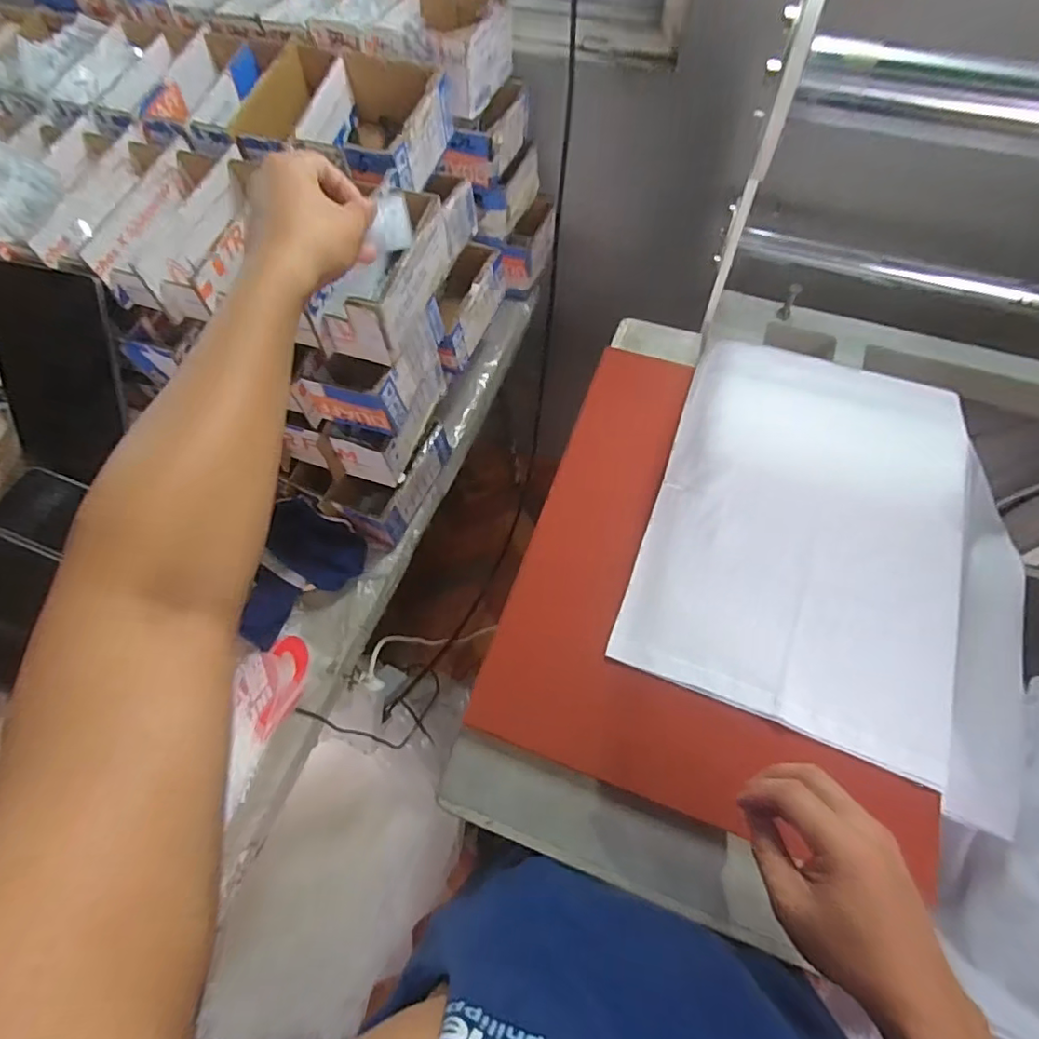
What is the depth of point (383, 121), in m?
0.594
